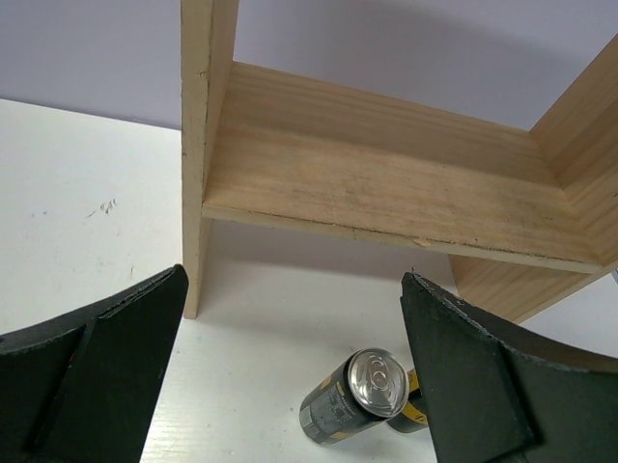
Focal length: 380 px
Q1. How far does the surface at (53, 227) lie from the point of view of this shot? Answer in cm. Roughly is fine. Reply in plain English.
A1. From where the picture was taken, the surface at (53, 227) is about 46 centimeters away.

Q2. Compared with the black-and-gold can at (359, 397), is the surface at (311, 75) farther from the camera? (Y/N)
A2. Y

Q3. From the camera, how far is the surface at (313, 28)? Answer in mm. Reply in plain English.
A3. The distance from the camera to the surface at (313, 28) is 487 millimeters.

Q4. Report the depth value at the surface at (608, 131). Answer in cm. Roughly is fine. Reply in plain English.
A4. Looking through the camera, the surface at (608, 131) is about 37 centimeters away.

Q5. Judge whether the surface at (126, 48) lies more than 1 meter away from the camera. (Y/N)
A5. N

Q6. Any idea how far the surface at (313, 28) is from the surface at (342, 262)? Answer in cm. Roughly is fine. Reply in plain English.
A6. The straight-line distance between the surface at (313, 28) and the surface at (342, 262) is 32 centimeters.

